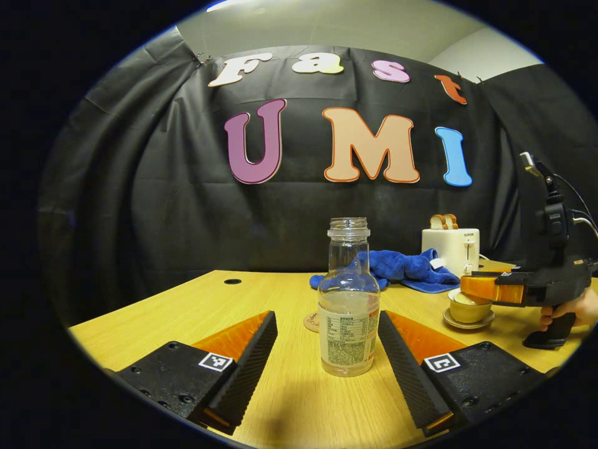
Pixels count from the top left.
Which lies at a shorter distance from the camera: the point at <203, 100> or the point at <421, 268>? the point at <421, 268>
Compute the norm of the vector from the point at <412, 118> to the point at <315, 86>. about 398 mm
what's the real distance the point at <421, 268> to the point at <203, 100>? about 1071 mm
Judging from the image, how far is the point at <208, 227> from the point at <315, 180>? about 409 mm
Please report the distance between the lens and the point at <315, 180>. about 613 mm
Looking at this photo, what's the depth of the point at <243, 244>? about 650 mm
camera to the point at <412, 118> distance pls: about 569 mm
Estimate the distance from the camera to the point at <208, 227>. about 658 mm
